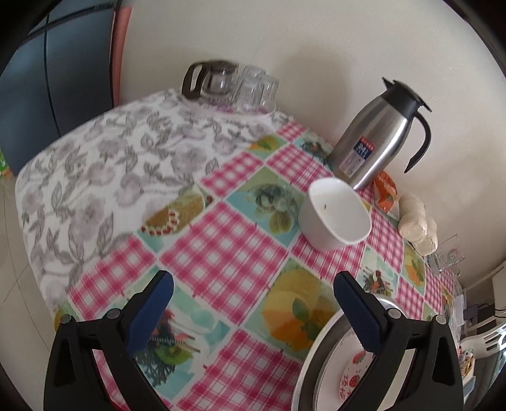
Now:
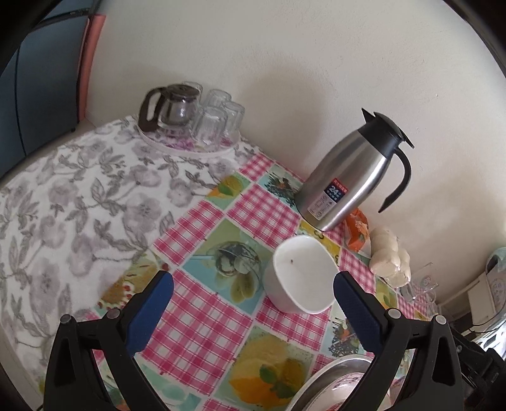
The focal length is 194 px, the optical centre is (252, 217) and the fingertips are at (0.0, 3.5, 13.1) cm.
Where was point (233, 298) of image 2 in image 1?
[271, 229]
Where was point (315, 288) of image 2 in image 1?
[349, 219]
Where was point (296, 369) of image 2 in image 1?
[327, 310]
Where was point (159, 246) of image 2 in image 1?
[205, 182]
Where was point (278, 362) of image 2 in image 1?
[310, 299]
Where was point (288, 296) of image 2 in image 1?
[323, 223]
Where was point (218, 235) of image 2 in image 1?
[258, 178]
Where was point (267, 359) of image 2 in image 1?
[300, 294]
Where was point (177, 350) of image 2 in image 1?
[213, 273]
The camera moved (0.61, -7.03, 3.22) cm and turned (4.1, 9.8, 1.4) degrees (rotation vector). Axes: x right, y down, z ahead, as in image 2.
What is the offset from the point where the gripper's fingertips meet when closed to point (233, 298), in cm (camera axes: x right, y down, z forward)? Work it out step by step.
In image 1: (271, 229)
Lens distortion: too large to triangulate
Depth ≈ 24.4 cm
Right of the camera ≈ -2.5 cm
Down from the camera ≈ 10.9 cm
From the fingertips = (right, down, depth) − fingertips = (-2.5, 10.9, 24.4) − (0.0, 3.5, 13.1) = (-2.5, 7.4, 11.3) cm
Would closing now pinch that exact spot? no
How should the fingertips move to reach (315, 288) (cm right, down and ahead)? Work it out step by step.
In image 1: (349, 219)
Lens distortion: too large to triangulate
Depth ≈ 28.4 cm
Right of the camera ≈ 10.1 cm
Down from the camera ≈ 11.4 cm
From the fingertips = (right, down, depth) − fingertips = (10.1, 11.4, 28.4) − (0.0, 3.5, 13.1) = (10.1, 7.9, 15.3) cm
Would closing now pinch that exact spot? no
